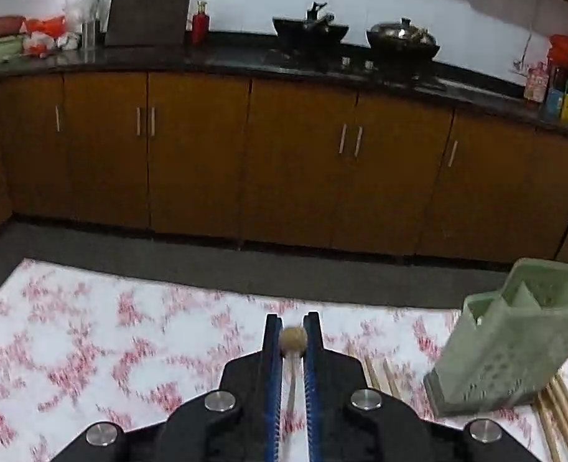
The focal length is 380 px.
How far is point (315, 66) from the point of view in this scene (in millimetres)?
1319

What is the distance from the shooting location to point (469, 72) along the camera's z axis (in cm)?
167.0

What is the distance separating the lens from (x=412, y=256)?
1625mm

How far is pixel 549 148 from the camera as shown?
130.3 cm

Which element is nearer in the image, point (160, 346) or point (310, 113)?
point (160, 346)

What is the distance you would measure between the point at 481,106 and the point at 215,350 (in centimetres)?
133.8

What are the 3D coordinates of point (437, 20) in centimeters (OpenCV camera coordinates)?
(74.6, -102.8, 156.6)

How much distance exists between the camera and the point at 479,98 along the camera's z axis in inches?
55.07

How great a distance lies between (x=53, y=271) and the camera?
1.337 ft

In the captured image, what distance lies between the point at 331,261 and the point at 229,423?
5.057ft

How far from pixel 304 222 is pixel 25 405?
1.32 meters

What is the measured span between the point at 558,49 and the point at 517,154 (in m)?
0.84

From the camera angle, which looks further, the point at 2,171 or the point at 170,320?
the point at 2,171

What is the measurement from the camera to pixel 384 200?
146.0 cm

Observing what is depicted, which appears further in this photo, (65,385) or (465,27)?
(465,27)

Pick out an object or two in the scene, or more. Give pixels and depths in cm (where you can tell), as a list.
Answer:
- brown cabinet counter (232,161): 139.2 cm
- wooden chopstick (293,340)
- pale green perforated utensil holder (519,342): 24.8 cm
- red-flowered cloth (77,354): 31.5 cm

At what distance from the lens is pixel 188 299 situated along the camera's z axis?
1.318ft

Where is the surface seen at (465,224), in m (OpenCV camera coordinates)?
(0.768, -0.027, 1.504)
